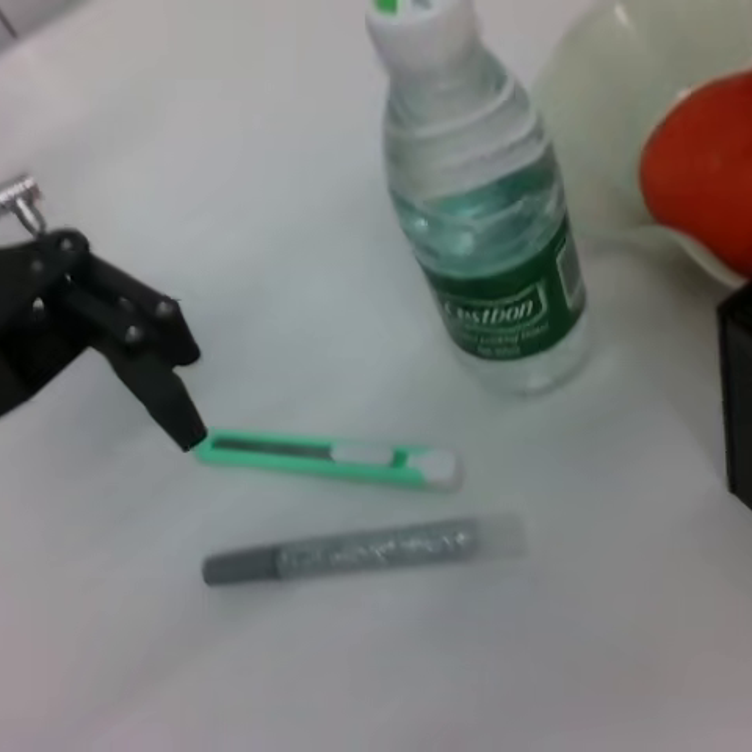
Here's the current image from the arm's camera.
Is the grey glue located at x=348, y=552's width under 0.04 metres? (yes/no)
yes
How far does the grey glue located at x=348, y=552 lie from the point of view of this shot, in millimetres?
368 millimetres.
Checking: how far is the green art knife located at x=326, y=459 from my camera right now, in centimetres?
Depth: 40.1 centimetres.
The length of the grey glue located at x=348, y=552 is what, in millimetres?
It measures roughly 129 millimetres.
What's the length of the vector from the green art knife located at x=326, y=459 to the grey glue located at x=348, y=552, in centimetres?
Close to 4.7 centimetres.
